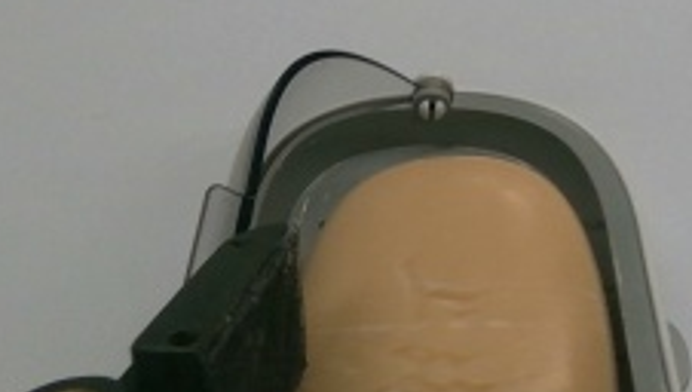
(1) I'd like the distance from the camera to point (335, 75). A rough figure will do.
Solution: 0.23 meters.
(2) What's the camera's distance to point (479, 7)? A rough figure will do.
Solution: 0.25 meters.
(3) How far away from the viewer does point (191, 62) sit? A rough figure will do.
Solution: 0.24 meters.
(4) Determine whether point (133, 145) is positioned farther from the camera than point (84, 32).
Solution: No.
